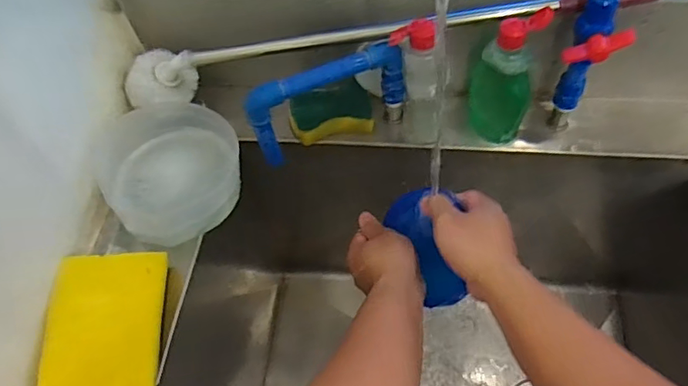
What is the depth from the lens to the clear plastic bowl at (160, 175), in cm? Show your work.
Edges: (168, 104), (168, 248)
Real size across the line of sight: about 16.4 cm
Size in the image = 248 - 104 = 144 px
Focal length: about 520 px
Depth = focal length * real size / size in the image = 520 * 16.4 / 144 = 59.2 cm
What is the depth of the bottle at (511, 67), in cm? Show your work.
Edges: (541, 9), (504, 144)
Real size across the line of sight: about 15.6 cm
Size in the image = sqrt((541 - 504)^2 + (144 - 9)^2) = 140 px
Depth = focal length * real size / size in the image = 520 * 15.6 / 140 = 57.9 cm
